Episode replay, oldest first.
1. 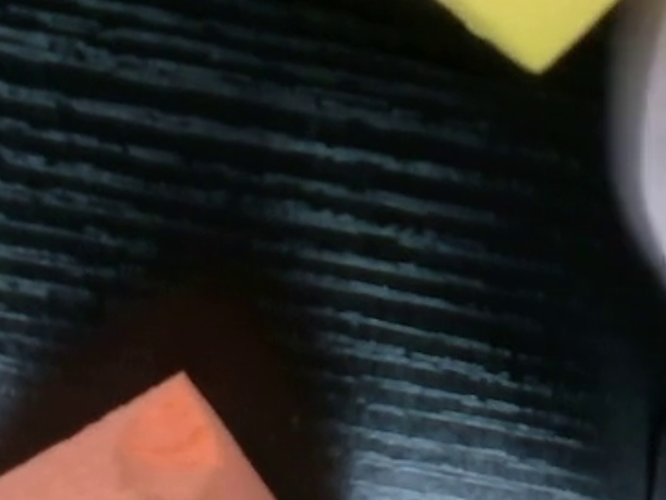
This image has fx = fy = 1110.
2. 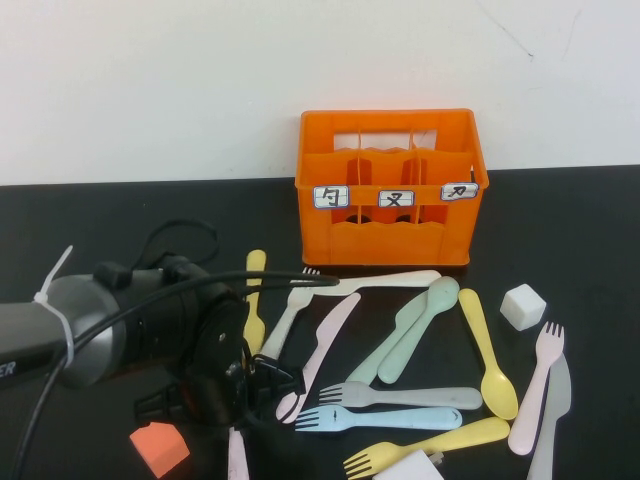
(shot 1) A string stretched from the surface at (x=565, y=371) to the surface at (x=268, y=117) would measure 0.04 m.
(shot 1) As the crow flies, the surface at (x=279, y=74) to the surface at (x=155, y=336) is 0.03 m.
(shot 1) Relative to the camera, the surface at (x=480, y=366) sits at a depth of 0.12 m.
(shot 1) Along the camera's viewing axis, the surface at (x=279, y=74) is 0.11 m out.
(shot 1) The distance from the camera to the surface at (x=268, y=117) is 0.11 m.
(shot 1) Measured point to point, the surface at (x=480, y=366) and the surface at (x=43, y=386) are 0.05 m apart.
